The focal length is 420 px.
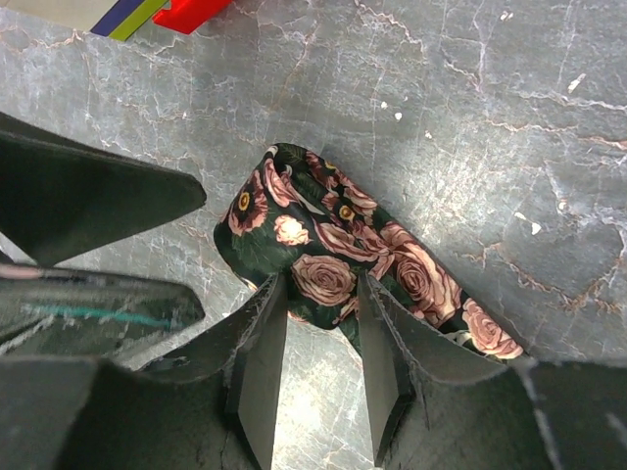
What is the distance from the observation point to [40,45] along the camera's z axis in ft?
1.006

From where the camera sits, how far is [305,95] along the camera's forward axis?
176 millimetres

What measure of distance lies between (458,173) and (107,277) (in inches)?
4.43

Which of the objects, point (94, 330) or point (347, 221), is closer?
point (94, 330)

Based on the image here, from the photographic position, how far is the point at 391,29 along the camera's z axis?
151 millimetres

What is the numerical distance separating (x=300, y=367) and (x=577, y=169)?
0.450ft

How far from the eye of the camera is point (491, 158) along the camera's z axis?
13.6 cm

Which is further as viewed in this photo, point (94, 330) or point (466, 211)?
point (466, 211)

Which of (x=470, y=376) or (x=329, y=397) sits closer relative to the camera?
(x=470, y=376)

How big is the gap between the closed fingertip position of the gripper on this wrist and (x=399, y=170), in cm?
5.0

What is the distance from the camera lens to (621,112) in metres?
0.114

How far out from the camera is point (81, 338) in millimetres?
113

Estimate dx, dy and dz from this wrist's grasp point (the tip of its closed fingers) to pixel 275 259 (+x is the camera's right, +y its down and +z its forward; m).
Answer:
(-0.016, -0.009, -0.004)

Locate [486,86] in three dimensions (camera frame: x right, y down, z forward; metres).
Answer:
(0.056, -0.048, 0.134)

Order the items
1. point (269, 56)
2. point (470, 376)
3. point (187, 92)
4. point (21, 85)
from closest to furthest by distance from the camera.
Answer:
point (470, 376)
point (269, 56)
point (187, 92)
point (21, 85)

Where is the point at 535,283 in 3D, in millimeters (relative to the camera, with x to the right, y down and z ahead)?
(71, 15, 132)

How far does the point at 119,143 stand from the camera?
26.1 centimetres

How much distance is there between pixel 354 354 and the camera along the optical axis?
0.578ft

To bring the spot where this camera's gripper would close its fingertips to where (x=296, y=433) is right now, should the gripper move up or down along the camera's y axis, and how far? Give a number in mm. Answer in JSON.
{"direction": "down", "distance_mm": 77}

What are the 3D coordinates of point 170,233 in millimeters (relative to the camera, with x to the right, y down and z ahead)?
(-80, -1, 240)

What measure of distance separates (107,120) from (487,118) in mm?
228

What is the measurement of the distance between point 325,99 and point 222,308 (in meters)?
0.118

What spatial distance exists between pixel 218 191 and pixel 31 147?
8.4 cm

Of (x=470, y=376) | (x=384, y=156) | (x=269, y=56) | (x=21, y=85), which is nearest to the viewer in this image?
(x=470, y=376)

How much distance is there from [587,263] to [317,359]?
11.3cm

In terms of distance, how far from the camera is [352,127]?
165 mm

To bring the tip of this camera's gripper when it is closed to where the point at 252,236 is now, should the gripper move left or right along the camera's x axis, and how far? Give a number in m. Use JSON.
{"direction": "left", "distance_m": 0.024}
